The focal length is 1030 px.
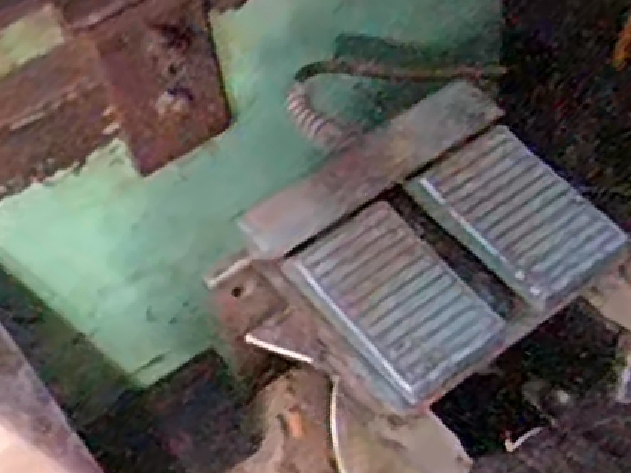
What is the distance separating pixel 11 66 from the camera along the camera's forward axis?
2.211 feet

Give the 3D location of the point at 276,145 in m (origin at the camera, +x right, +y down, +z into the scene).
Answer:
(-0.032, -0.074, 0.845)

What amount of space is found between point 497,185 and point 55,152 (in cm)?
29.9

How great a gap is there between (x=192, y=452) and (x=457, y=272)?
52.1 centimetres

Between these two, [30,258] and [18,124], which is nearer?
[18,124]

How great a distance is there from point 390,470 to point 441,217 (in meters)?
0.147

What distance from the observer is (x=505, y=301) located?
1.863ft

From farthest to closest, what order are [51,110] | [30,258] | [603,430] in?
1. [30,258]
2. [51,110]
3. [603,430]

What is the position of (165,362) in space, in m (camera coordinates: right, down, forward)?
(-0.131, 0.110, 0.901)

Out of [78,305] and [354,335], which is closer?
[354,335]

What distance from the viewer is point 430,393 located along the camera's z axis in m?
0.528

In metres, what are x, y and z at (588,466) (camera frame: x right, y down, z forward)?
(0.138, 0.116, 0.516)

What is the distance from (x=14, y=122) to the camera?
675mm

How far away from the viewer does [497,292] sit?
570 mm

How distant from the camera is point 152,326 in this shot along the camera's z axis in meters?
0.870

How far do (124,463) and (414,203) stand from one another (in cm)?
52.5

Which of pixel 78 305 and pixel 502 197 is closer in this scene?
pixel 502 197

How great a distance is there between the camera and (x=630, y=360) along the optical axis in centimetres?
54.0

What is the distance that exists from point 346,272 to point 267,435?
50.5 centimetres

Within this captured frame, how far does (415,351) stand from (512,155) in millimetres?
131

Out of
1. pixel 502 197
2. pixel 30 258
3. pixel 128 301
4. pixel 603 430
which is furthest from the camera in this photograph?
pixel 128 301

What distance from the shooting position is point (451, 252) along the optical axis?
0.573 metres

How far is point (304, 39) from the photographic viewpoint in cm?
76.7
